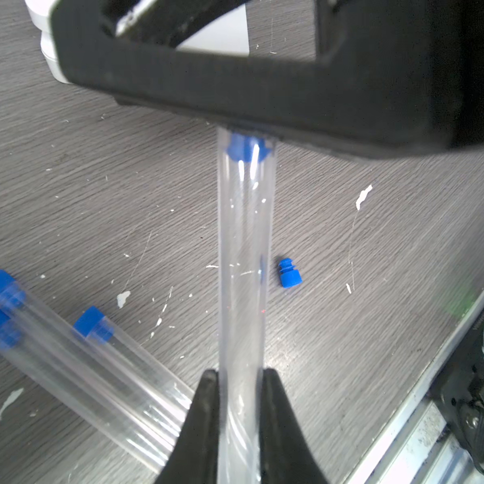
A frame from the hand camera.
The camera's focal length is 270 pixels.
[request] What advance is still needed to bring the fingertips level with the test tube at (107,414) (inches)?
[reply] 1.5 in
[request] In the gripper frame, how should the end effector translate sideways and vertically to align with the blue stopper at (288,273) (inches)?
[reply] 1.8 in to the right, 1.3 in down
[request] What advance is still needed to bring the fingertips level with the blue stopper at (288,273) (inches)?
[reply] 4.6 in
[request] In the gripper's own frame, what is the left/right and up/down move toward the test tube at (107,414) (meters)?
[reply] 0.075 m to the left, 0.076 m down
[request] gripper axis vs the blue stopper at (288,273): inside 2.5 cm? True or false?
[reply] false
